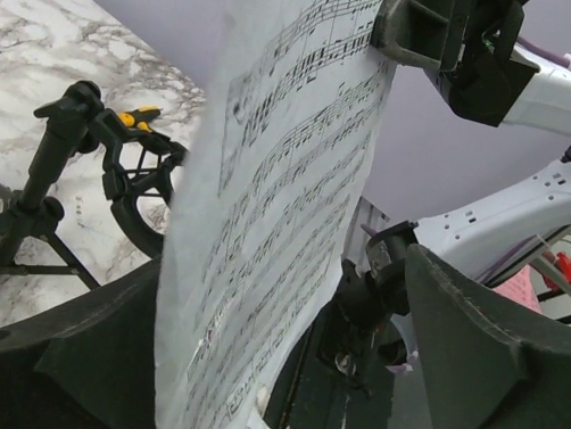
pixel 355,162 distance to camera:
0.238 meters
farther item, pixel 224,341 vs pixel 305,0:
Pixel 224,341
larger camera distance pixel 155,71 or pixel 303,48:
Pixel 155,71
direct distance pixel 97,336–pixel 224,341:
0.076 meters
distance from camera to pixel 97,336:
0.087 meters
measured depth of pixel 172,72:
0.759 meters
